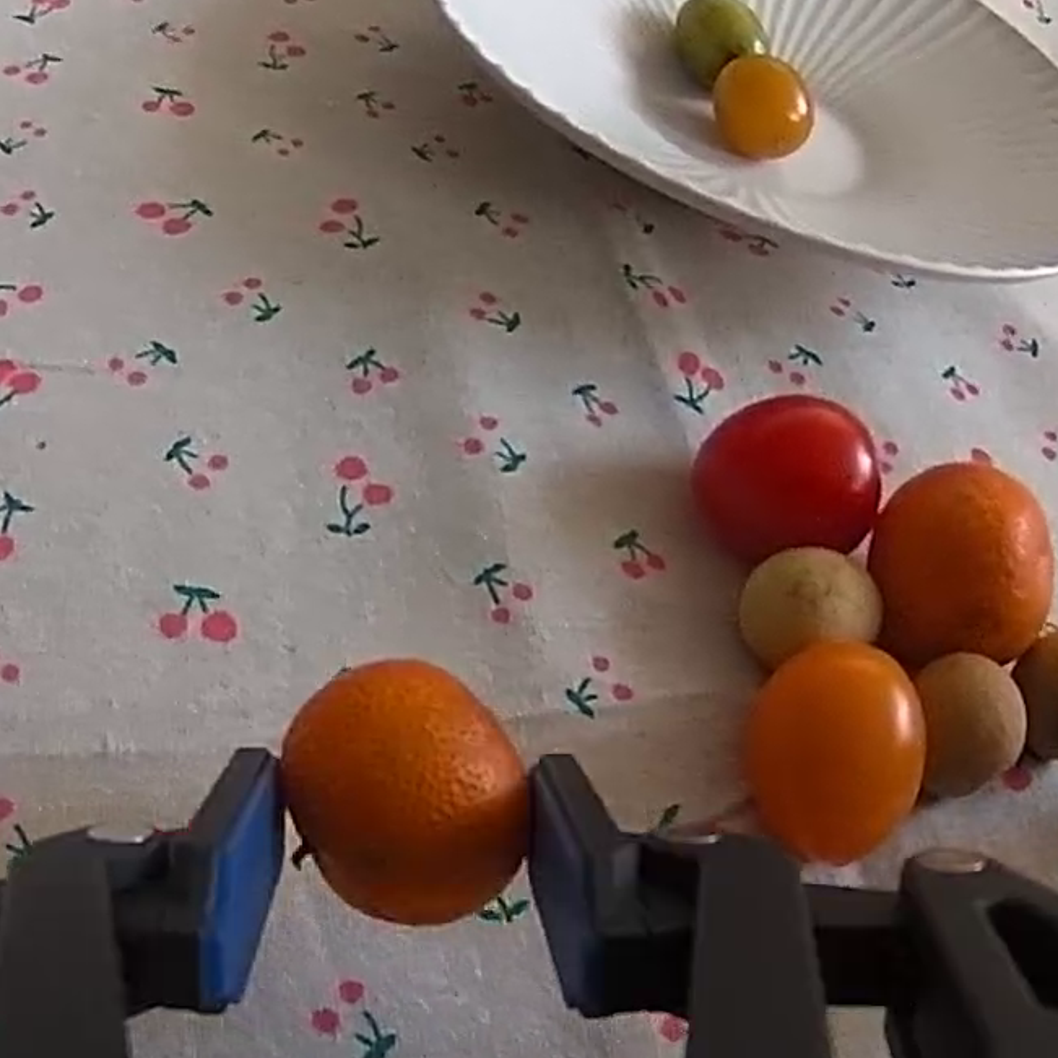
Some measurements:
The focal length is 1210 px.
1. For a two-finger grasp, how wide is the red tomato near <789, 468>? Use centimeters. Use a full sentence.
From the image, the width of the red tomato near <789, 468> is estimated at 3.7 centimeters.
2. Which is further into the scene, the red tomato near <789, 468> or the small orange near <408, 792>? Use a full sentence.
Between the small orange near <408, 792> and the red tomato near <789, 468>, the one that lies farther from the camera is the red tomato.
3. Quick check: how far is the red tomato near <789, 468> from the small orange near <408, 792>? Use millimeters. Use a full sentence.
Measured point to point, the red tomato near <789, 468> and the small orange near <408, 792> are 120 millimeters apart.
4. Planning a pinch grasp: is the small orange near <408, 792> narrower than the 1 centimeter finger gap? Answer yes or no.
No
